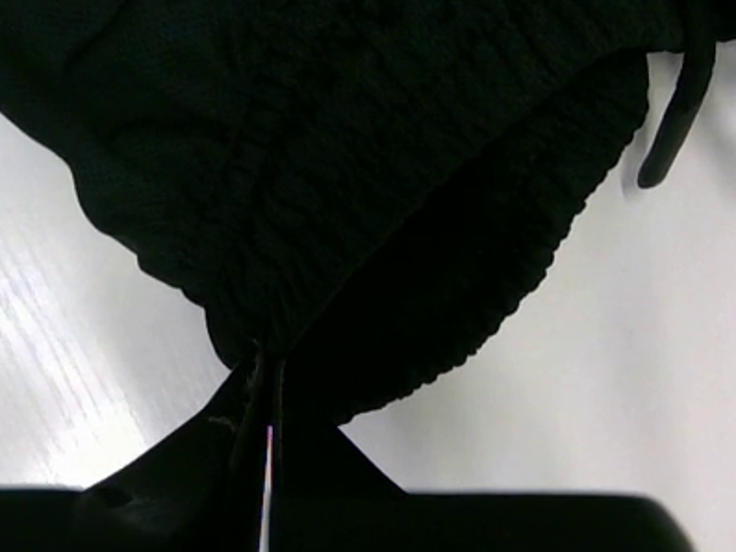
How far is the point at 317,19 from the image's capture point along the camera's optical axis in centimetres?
13.9

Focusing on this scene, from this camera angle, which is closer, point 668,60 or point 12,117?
point 12,117

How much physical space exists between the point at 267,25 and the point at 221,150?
26 mm

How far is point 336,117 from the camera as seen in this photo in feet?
0.46

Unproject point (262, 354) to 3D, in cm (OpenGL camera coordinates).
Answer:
(-2.0, -1.5, -13.8)

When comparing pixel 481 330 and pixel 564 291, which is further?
pixel 564 291

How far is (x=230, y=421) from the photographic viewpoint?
0.333 feet

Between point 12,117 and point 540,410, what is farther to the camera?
point 540,410

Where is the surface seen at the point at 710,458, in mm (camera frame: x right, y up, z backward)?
(106, -56, -234)

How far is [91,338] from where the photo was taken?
189 millimetres

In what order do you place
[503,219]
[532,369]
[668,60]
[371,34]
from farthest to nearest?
[532,369], [668,60], [503,219], [371,34]

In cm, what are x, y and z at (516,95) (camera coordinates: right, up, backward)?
(2.9, 3.5, -14.5)

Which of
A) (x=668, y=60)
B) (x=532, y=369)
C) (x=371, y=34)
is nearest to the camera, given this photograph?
(x=371, y=34)

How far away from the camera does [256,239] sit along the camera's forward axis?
147mm

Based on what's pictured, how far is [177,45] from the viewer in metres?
0.14

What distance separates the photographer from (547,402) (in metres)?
0.22

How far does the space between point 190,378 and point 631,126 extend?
0.13m

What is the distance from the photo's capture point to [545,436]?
223mm

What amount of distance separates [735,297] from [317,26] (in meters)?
0.15

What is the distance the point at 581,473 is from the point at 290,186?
0.14 metres

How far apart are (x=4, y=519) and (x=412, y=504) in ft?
0.06

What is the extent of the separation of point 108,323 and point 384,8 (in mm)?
109

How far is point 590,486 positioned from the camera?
9.11 inches
